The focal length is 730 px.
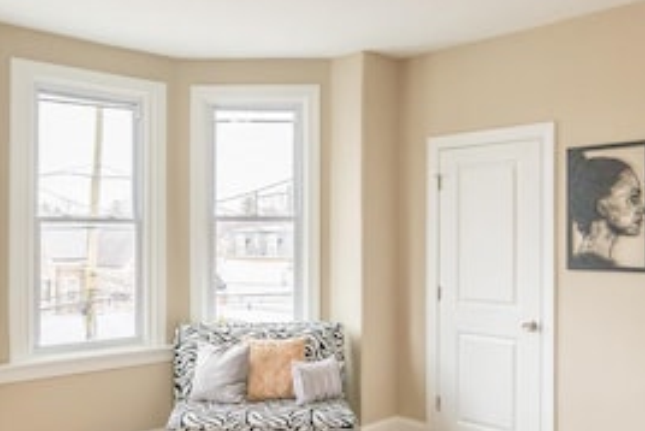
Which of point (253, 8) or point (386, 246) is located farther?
point (386, 246)

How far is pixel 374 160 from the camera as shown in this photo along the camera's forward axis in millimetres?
4834

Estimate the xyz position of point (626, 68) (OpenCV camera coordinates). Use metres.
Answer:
(1.57, -0.76, 3.95)

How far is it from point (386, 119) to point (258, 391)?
198cm

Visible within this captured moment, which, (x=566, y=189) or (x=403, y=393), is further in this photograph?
(x=403, y=393)

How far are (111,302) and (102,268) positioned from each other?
226 mm

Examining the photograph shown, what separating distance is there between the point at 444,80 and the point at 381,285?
4.57ft

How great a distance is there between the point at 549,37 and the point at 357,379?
7.82 feet

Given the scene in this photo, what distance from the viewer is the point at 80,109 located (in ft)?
14.4

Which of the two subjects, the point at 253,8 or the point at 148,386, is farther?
the point at 148,386

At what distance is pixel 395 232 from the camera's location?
500 centimetres

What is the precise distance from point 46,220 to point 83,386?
102 centimetres

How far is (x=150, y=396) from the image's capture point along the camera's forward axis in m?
4.54

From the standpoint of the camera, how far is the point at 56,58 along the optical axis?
4190mm

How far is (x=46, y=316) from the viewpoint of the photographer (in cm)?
417

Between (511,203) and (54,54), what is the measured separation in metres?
2.85

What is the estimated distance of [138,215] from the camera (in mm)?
4575

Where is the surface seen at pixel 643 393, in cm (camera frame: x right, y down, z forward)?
(165, 93, 388)

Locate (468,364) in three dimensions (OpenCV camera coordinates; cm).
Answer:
(90, 94, 463)

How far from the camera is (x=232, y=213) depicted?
485 centimetres

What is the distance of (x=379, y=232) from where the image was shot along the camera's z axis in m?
4.87
